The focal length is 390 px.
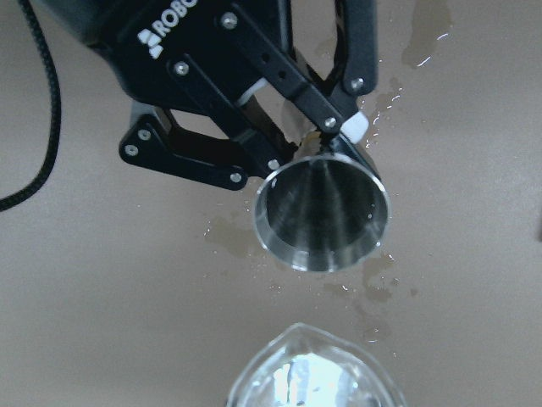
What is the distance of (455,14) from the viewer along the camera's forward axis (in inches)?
12.32

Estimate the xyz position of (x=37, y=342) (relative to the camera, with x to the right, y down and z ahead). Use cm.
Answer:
(-26.4, 15.9, 44.0)

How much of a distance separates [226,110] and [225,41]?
2.6 centimetres

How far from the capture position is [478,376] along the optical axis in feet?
1.401

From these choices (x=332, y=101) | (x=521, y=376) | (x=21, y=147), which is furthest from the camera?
(x=521, y=376)

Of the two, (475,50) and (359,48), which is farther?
(475,50)

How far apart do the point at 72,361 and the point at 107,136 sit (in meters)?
0.270

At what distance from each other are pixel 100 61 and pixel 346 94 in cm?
26.2

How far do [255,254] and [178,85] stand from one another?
25.6 centimetres

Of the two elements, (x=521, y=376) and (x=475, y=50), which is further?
(x=521, y=376)

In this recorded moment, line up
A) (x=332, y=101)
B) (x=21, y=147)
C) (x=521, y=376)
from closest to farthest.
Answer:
(x=332, y=101) < (x=21, y=147) < (x=521, y=376)

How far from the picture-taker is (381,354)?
0.424 metres

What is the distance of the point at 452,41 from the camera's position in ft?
1.049

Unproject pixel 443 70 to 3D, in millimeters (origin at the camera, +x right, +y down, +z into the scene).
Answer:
(143, -110, 327)

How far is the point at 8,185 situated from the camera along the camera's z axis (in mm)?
379

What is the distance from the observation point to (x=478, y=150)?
347 millimetres

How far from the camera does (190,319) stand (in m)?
0.420

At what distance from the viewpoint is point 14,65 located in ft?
1.122

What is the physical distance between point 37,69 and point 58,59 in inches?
0.87

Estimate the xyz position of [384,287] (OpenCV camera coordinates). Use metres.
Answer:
(0.113, 0.086, 0.397)

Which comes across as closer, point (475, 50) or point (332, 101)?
point (332, 101)

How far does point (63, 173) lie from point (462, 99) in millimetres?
369

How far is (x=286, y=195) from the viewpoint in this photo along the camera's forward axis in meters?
0.157
